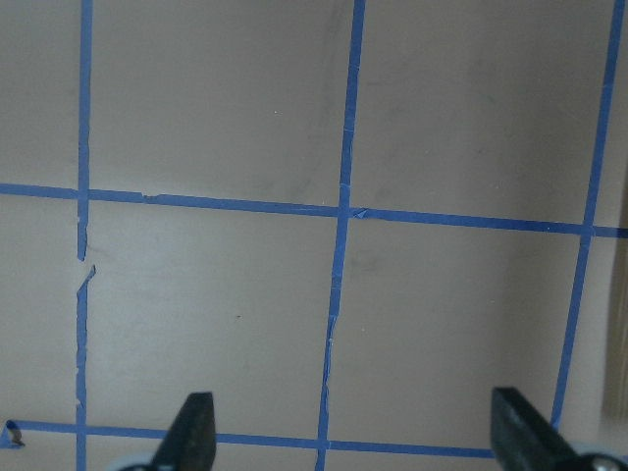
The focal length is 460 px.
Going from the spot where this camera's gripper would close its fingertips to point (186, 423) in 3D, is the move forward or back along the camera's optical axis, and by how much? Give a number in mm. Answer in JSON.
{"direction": "back", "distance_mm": 37}

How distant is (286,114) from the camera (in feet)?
1.382

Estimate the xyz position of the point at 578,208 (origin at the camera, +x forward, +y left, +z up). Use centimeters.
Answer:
(44.0, -25.3, 2.6)

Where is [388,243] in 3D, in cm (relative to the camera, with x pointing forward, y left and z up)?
(44.1, -7.0, -0.8)

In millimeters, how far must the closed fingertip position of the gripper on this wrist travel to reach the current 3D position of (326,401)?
323

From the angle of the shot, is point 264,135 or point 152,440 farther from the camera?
point 152,440

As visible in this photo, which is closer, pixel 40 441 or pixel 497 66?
pixel 497 66

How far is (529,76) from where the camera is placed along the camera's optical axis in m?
0.420

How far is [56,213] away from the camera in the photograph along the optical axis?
431mm

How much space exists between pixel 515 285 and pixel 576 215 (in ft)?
0.290

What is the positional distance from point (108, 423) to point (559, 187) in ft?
1.654

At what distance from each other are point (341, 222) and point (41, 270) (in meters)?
0.293

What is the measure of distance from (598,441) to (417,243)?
28.9cm

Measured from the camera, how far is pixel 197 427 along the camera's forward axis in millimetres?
125

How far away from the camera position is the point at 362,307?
0.450 meters

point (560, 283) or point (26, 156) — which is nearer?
point (26, 156)

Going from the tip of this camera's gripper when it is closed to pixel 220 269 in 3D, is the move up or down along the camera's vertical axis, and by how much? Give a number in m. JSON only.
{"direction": "up", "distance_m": 0.025}

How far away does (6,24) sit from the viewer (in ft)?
1.329

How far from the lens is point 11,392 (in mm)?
456

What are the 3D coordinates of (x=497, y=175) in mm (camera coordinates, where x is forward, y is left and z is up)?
(433, -173, 57)

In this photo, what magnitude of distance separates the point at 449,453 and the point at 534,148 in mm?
320

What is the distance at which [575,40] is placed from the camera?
1.367ft

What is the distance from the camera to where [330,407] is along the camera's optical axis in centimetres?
46.5

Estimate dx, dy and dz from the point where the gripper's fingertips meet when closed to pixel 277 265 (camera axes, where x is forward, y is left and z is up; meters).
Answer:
(0.282, 0.049, 0.029)

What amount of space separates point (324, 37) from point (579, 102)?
245 mm
